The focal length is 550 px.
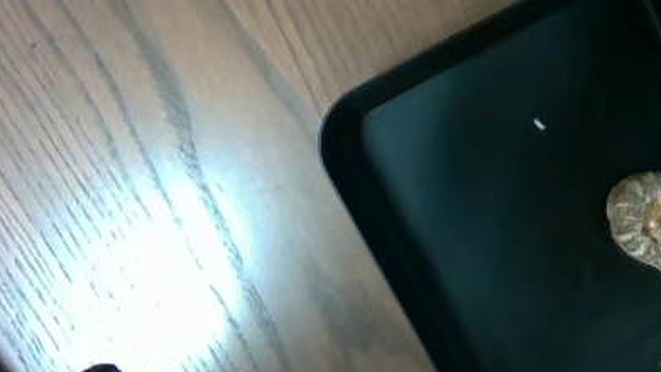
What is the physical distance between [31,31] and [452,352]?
261 mm

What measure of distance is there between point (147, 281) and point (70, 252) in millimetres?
41

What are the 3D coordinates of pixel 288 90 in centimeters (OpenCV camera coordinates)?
(-2.0, -4.7, 27.3)

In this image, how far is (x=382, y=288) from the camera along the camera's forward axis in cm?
28.1

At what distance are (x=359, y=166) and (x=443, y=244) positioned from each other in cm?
5.8

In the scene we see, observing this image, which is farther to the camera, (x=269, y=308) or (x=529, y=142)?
(x=269, y=308)

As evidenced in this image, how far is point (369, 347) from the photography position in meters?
0.28

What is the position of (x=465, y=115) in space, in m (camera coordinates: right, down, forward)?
(0.067, -0.034, 0.266)

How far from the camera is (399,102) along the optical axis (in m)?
0.27

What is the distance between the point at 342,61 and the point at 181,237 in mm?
119

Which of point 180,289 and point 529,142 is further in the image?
point 180,289

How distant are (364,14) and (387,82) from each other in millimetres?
43

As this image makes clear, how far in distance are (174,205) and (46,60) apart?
9.2 centimetres

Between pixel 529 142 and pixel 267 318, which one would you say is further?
pixel 267 318

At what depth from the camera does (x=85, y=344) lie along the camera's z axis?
29.4 centimetres

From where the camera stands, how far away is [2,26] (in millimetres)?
279

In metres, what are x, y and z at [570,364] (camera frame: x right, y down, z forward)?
(0.127, 0.095, 0.277)

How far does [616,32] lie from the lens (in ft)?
0.84

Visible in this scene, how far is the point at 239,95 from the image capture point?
275mm

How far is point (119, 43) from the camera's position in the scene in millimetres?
277

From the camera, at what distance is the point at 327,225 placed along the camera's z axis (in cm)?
27.9
